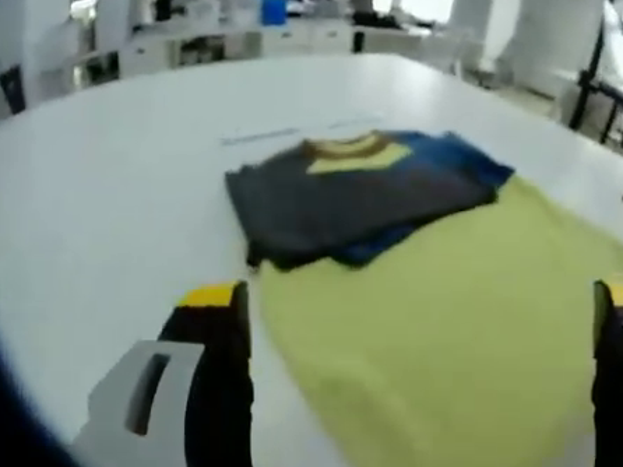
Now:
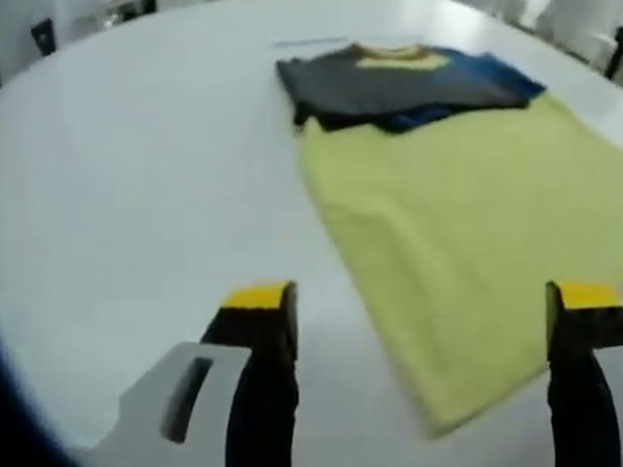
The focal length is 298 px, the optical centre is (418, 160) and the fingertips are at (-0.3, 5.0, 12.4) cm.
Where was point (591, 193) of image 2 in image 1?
[569, 298]
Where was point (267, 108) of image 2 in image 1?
[217, 235]
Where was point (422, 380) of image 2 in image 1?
out of view
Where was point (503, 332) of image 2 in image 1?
out of view
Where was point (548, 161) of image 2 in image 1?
[522, 270]
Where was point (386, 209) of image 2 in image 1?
[355, 366]
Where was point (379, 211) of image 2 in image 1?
[348, 370]
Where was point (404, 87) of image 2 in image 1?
[361, 200]
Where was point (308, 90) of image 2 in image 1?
[259, 217]
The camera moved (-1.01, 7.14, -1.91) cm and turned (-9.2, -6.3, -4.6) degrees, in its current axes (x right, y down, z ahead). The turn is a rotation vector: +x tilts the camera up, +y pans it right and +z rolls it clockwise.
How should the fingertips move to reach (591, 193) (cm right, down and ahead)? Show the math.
Match in image 1: (569, 298)
Lens distortion: too large to triangulate
Depth ≈ 25.0 cm
Right of the camera ≈ 16.6 cm
Down from the camera ≈ 3.2 cm
Offset = (right, down, depth) − fingertips = (16.6, 3.2, 25.0) − (-0.3, 5.0, 12.4) = (16.9, -1.8, 12.6) cm
Between the fingers? no
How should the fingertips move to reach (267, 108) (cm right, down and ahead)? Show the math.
Match in image 1: (217, 235)
Lens distortion: too large to triangulate
Depth ≈ 26.7 cm
Right of the camera ≈ -15.1 cm
Down from the camera ≈ -5.2 cm
Offset = (right, down, depth) − fingertips = (-15.1, -5.2, 26.7) − (-0.3, 5.0, 12.4) = (-14.8, -10.2, 14.3) cm
Between the fingers? no
